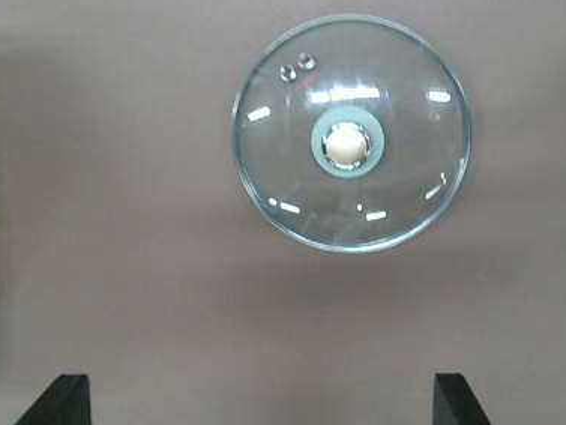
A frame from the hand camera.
The point at x=532, y=69 is at a depth of 54.5 centimetres.
In camera coordinates, the point at x=374, y=407 has a depth of 66.2 centimetres.
The z-distance from the camera to the lid at x=350, y=132 is 53.6 centimetres.
Of the two, the point at x=146, y=421 and the point at x=521, y=212, the farther is the point at x=146, y=421.
The real-world distance between the lid at x=350, y=132 and the point at x=521, y=212 is approximately 20.0 centimetres.
The point at x=301, y=371 sits 66.2 centimetres from the camera.
In this image, the depth of the point at x=430, y=311 is roughly 62.4 centimetres.
